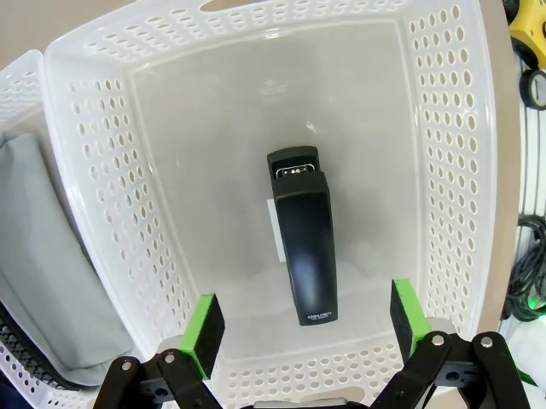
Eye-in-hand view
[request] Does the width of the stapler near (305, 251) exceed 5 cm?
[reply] No.
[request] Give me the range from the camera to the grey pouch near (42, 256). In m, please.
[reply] 0.181
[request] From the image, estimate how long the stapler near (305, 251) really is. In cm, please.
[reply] 11.8
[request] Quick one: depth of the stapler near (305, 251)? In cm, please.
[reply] 16.6
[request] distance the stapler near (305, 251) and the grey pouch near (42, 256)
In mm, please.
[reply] 188
